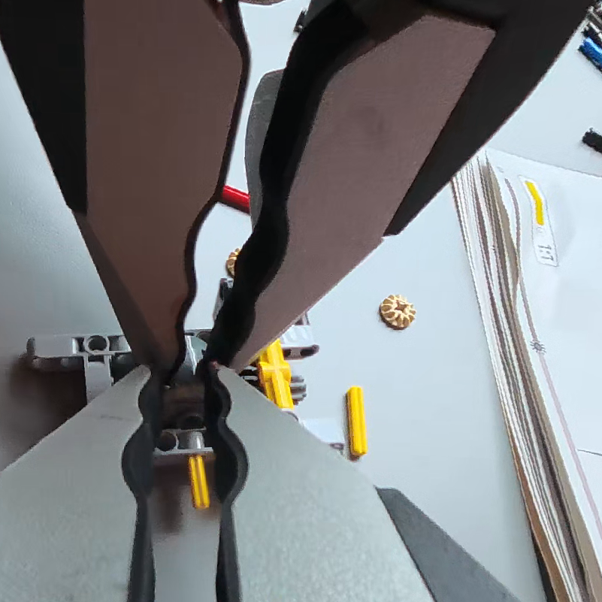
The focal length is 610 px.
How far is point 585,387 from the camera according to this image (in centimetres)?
23.3

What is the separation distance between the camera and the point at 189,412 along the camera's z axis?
6.17 inches

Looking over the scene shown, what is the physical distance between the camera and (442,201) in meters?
0.278

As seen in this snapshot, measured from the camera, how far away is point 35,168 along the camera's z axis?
208 mm

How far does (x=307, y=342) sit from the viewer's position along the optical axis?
7.46 inches

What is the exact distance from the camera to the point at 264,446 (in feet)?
0.338

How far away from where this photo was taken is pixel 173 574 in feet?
0.481
